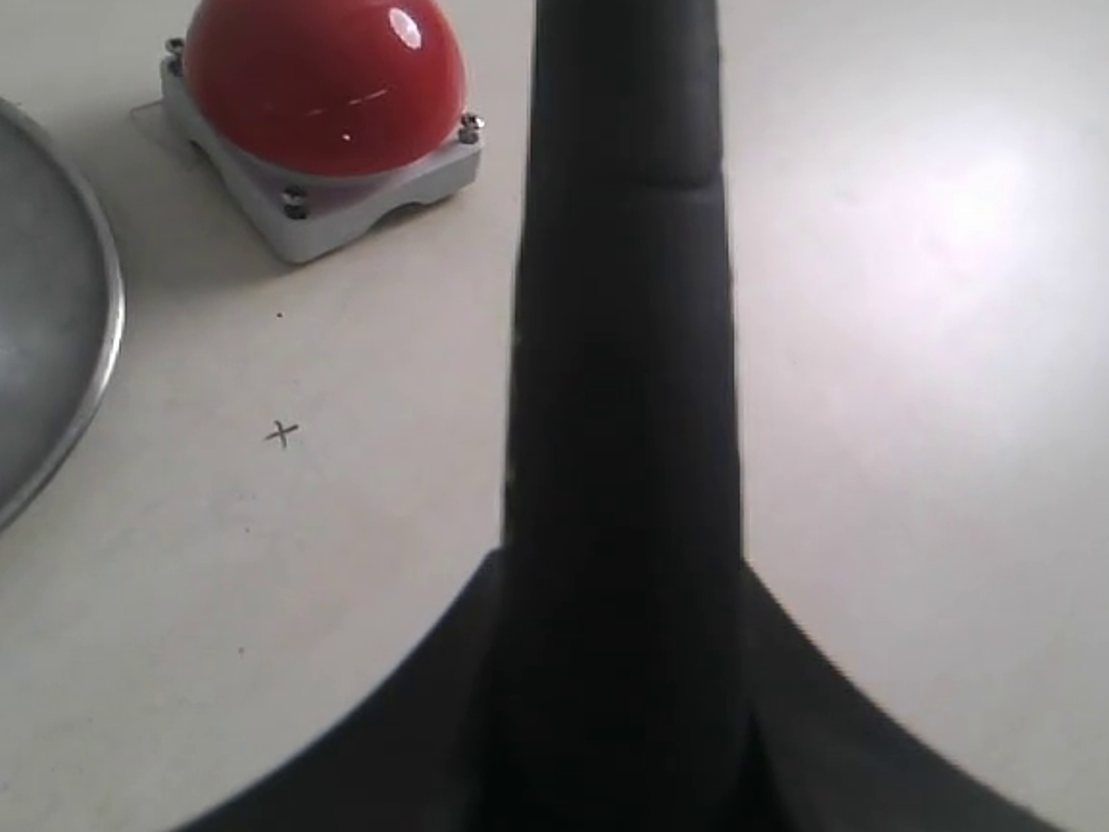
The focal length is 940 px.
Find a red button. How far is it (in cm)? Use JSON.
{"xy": [323, 56], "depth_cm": 29.3}
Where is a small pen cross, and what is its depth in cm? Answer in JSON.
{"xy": [281, 435], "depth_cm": 29.6}
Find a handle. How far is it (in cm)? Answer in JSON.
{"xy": [625, 329], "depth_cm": 7.2}
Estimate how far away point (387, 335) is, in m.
0.33
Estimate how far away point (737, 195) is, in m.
0.41
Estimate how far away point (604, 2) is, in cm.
7.7
